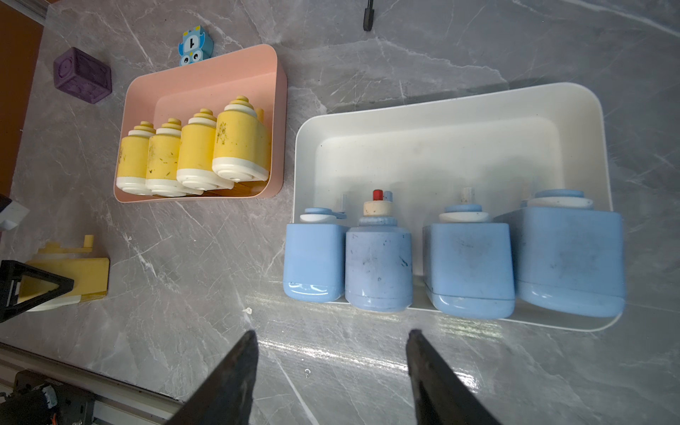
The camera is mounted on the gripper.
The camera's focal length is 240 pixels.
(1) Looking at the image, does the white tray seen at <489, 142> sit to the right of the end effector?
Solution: Yes
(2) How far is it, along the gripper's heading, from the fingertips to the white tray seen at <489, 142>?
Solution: Around 18.8 cm forward.
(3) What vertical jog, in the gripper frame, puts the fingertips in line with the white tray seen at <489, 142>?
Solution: You'd move 3.4 cm up.
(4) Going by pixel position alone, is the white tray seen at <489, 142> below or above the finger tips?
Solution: In the photo, the white tray seen at <489, 142> is above the finger tips.
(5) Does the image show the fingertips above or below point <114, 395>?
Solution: In the image, the fingertips are above point <114, 395>.
